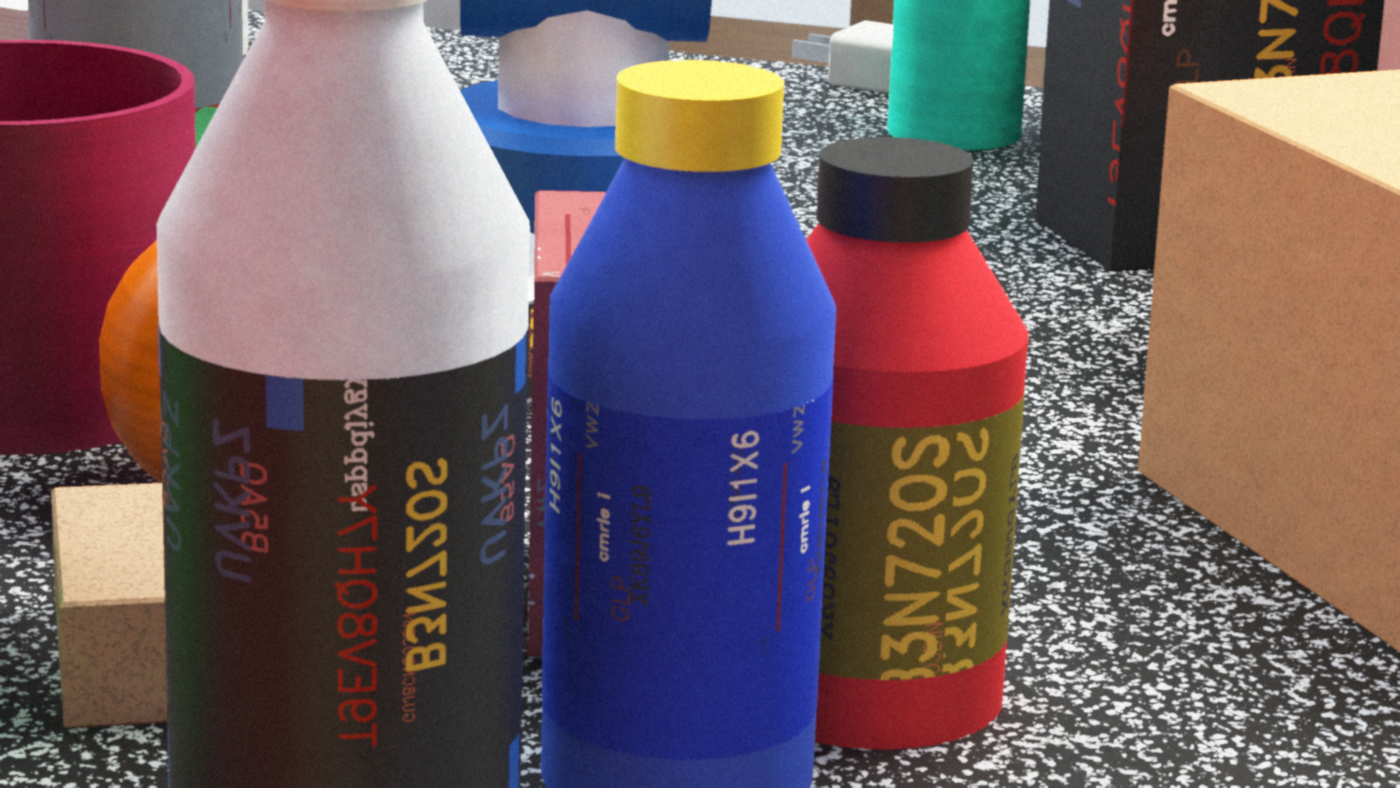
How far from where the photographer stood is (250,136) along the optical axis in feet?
1.718

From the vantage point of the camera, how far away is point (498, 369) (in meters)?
0.537

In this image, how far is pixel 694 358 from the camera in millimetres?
571

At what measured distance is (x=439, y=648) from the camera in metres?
0.543

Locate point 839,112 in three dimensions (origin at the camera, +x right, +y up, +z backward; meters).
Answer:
(0.049, 0.098, -1.128)

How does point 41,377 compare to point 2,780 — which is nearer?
point 2,780

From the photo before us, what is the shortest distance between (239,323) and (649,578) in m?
0.101

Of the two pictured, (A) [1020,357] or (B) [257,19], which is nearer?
(A) [1020,357]

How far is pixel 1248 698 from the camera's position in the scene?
668 millimetres

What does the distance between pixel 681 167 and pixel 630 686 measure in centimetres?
9.7

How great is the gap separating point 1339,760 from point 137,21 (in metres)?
0.526

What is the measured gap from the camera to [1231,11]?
0.939 m

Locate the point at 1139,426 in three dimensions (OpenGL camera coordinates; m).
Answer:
(0.112, -0.008, -0.826)

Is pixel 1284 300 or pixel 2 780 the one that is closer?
pixel 2 780

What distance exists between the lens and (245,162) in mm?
523

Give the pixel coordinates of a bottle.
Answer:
[914,450]

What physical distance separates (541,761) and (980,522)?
97mm

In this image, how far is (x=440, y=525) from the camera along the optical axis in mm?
536
